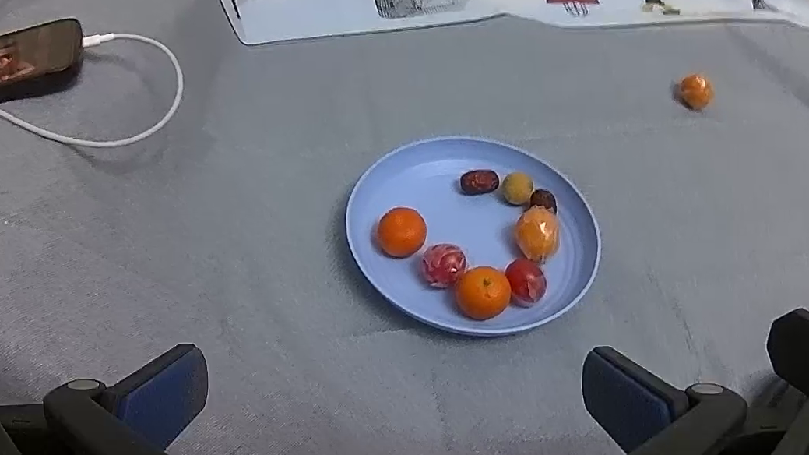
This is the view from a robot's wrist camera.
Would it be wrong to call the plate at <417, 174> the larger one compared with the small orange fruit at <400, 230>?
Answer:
No.
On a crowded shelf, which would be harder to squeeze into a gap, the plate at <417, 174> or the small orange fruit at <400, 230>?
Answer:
The plate.
